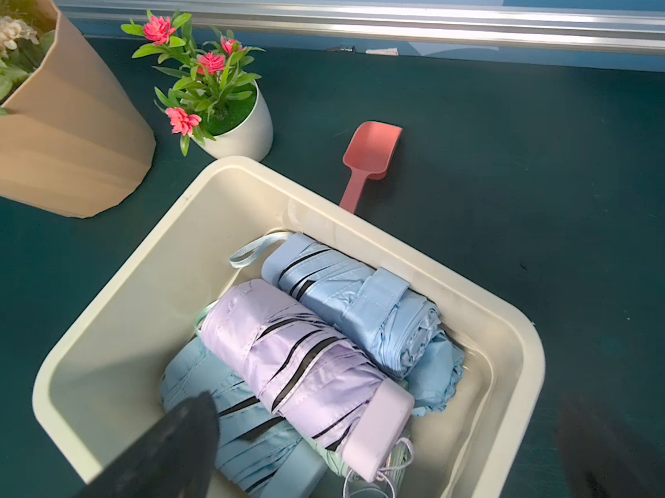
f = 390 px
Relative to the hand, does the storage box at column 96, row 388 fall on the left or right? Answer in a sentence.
The lateral correction needed for the storage box at column 96, row 388 is to the left.

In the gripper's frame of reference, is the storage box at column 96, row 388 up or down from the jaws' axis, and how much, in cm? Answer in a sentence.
The TCP, moving up or down in the gripper's own frame to center on the storage box at column 96, row 388, needs to go 15.9 cm down.

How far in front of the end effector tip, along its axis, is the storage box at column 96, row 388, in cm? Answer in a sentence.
The remaining forward travel before the fingers are even with the storage box at column 96, row 388 is 14.2 cm.

